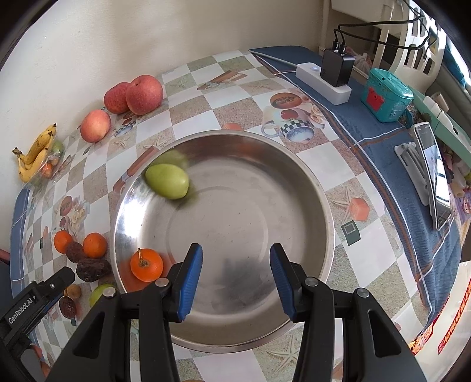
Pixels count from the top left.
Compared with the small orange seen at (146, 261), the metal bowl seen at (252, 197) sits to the right in the photo.
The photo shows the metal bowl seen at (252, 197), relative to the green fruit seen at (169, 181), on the right.
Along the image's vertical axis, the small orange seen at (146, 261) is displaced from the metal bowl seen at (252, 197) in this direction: down.
